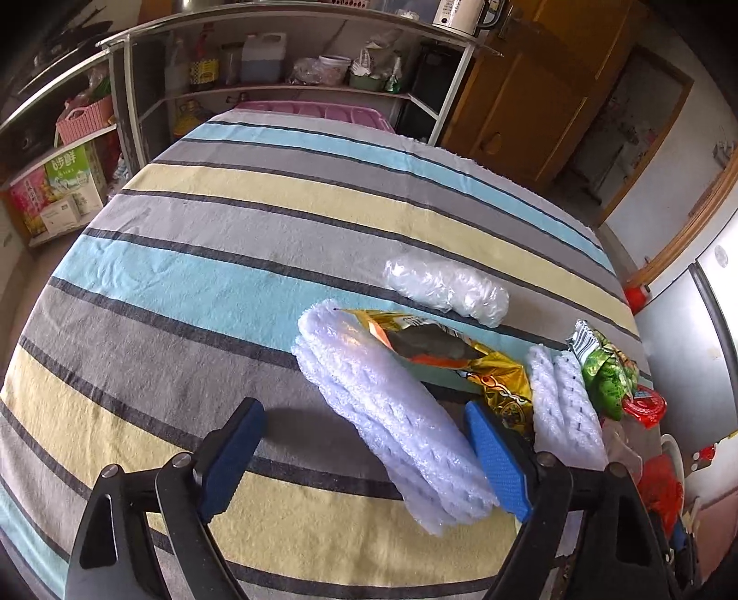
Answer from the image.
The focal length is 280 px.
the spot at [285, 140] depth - 24.2 centimetres.
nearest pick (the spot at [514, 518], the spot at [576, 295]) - The spot at [514, 518].
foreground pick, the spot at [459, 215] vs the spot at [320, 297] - The spot at [320, 297].
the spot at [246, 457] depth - 9.1 centimetres.
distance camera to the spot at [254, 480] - 10.0 centimetres.
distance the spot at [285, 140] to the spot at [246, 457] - 28.5 centimetres.
